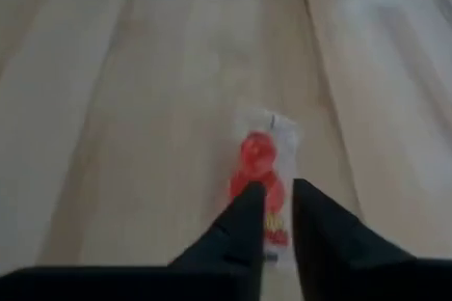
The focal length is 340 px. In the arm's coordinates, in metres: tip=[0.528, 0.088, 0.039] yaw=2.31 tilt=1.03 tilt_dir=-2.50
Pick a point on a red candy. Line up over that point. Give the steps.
Red candy: at (258, 171)
Spot straight below the gripper: (243, 244)
Offset right in the image ≈ 0.006 m
Offset up in the image ≈ 0.033 m
Image right, in the arm's axes = (cos(yaw), sin(yaw)) = (cos(2.31), sin(2.31)) = (-0.674, 0.739)
Image up, in the arm's axes = (-sin(yaw), cos(yaw)) = (-0.739, -0.674)
Move = offset right * image right + offset up * image up = 0.006 * (-0.674, 0.739) + 0.033 * (-0.739, -0.674) = (-0.028, -0.018) m
Target = tip + move = (0.528, 0.088) + (-0.028, -0.018) = (0.500, 0.070) m
Distance to move = sqrt((-0.028)^2 + (-0.018)^2) = 0.033 m
Lined up before the move (within 0.02 m)? 0.033 >= 0.02, so no
